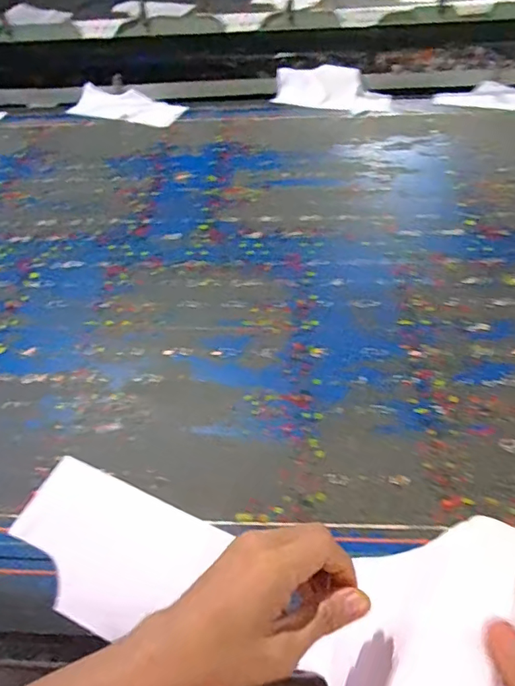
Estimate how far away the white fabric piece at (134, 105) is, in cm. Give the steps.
Edges: (79, 99), (183, 113)
Real span: about 29.9 cm
Span in the image = sqrt((183 - 79)^2 + (113 - 99)^2) = 105 px
Focal length: about 480 px
Distance = focal length * real span / span in the image = 480 * 29.9 / 105 = 136.7 cm
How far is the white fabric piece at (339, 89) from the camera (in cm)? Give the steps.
Edges: (276, 82), (391, 99)
Real span: about 31.0 cm
Span in the image = sqrt((391 - 276)^2 + (99 - 82)^2) = 116 px
Distance = focal length * real span / span in the image = 480 * 31.0 / 116 = 128.3 cm
